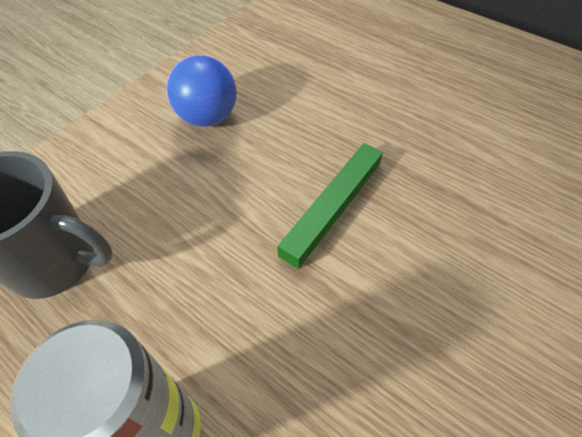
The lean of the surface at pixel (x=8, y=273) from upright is 3 deg.
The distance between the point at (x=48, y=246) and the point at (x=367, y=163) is 26.2 cm.
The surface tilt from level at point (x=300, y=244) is 0 deg.
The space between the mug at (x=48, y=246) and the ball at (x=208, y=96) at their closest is 13.0 cm.
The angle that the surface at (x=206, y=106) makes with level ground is 76 deg.
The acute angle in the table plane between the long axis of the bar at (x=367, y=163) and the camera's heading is 36 deg.
